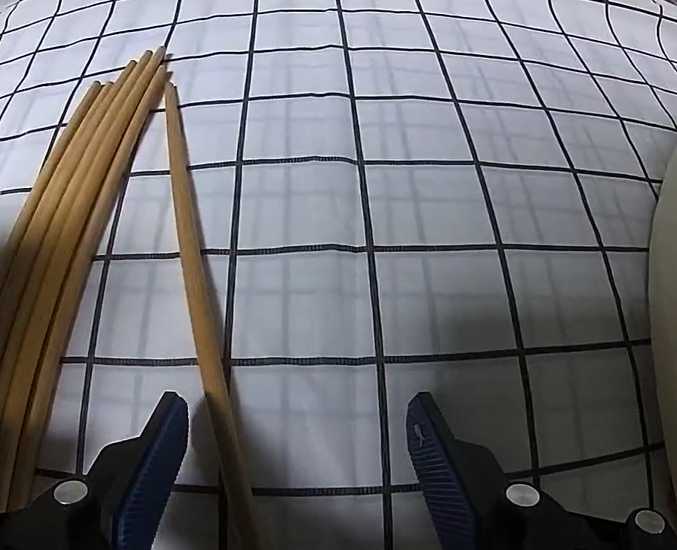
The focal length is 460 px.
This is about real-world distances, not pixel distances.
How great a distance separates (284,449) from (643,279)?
15.0 cm

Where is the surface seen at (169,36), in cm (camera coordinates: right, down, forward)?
(-9.0, -13.4, 21.5)

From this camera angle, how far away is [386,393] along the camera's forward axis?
0.434 ft

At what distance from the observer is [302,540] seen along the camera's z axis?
0.365ft

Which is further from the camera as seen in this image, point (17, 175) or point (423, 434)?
point (17, 175)

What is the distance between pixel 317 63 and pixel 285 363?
144 mm

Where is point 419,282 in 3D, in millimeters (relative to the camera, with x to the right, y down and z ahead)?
(27, 2, 150)

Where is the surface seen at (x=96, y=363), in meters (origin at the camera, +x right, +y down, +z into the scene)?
(-0.079, 0.029, 0.132)

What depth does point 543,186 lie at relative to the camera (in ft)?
0.565

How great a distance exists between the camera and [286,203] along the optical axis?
16.3cm

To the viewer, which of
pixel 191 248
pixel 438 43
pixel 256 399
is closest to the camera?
pixel 256 399

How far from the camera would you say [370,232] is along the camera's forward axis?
158 mm

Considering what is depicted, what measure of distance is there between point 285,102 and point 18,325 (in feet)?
0.462

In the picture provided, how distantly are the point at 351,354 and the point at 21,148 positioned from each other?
0.184 metres

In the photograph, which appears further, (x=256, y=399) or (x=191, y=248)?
(x=191, y=248)

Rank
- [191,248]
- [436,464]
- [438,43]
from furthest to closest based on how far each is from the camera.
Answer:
[438,43], [191,248], [436,464]

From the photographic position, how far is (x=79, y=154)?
0.555 feet

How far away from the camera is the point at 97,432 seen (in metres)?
0.121

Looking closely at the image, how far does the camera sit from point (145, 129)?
0.593ft

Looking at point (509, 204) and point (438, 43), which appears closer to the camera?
point (509, 204)

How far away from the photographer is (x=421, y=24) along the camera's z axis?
0.732 feet

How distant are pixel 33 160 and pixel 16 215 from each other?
32 millimetres

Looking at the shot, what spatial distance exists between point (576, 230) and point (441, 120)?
0.073 metres
